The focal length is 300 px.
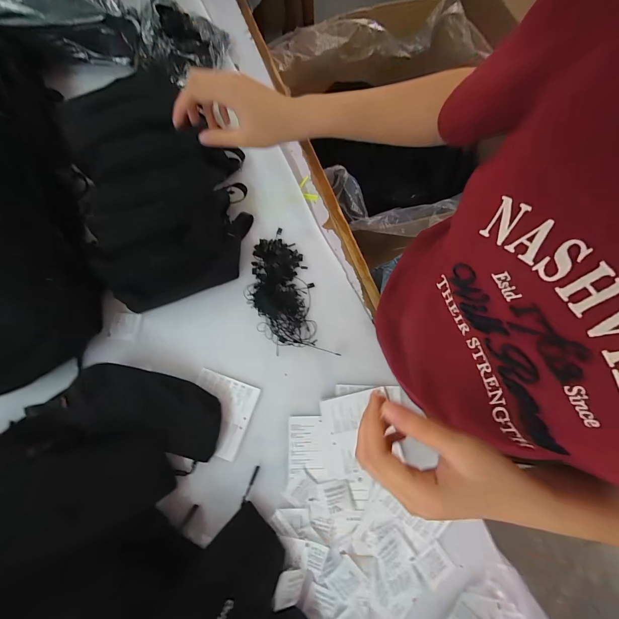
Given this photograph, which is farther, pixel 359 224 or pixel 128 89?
pixel 359 224

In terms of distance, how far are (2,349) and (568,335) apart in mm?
545

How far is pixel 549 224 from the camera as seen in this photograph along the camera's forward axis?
0.615 feet

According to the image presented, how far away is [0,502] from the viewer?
12.25 inches

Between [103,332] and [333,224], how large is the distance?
380 mm

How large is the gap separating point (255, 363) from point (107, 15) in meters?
0.57

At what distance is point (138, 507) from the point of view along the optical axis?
1.194ft

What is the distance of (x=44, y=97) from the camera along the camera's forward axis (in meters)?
0.46

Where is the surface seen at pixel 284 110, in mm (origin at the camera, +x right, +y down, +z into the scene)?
(-29, -230, 350)

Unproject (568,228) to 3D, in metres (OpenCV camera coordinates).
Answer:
(0.155, -0.049, 0.181)

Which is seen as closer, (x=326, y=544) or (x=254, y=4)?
(x=326, y=544)

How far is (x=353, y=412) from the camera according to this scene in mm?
409

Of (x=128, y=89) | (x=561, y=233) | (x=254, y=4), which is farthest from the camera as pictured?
(x=254, y=4)

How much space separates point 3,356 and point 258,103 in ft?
1.37

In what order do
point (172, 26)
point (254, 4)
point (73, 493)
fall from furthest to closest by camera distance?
point (254, 4) → point (172, 26) → point (73, 493)

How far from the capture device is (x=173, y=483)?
39.0 cm

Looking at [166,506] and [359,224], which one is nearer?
[166,506]

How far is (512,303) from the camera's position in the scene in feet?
0.70

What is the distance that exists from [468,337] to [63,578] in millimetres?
448

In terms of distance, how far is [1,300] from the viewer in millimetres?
345

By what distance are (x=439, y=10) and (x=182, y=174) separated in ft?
3.04

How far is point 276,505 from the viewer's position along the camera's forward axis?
1.280 feet

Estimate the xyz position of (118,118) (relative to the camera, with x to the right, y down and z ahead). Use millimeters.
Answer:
(-253, -253, 401)
